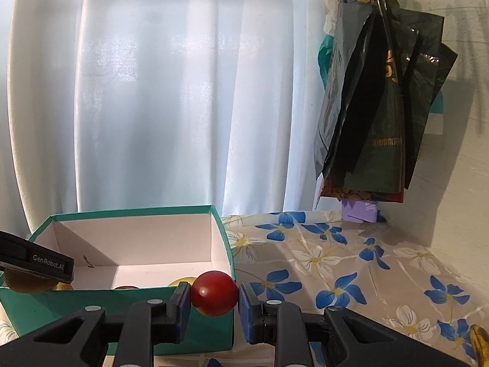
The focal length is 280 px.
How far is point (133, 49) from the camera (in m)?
0.475
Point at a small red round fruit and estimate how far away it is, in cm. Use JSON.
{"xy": [214, 294], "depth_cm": 13.1}
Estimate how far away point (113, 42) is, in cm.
45.5
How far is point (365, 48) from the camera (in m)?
0.302
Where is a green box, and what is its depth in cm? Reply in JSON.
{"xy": [145, 249], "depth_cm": 47.5}
